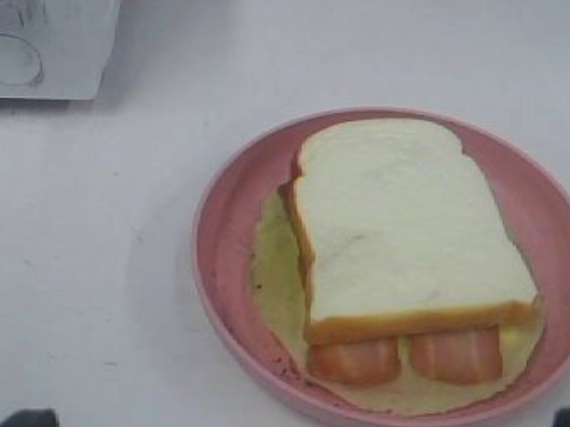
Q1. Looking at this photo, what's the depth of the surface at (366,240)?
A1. It's 0.397 m away.

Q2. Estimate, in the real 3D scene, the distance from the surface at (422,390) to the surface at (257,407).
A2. Looks like 0.078 m.

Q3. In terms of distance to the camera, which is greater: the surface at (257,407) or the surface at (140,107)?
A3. The surface at (140,107), by depth.

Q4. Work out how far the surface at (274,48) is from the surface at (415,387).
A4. Looks like 0.287 m.

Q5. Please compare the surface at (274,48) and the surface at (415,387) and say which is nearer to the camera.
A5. The surface at (415,387) is in front.

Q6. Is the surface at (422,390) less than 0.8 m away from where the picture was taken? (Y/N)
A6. Y.

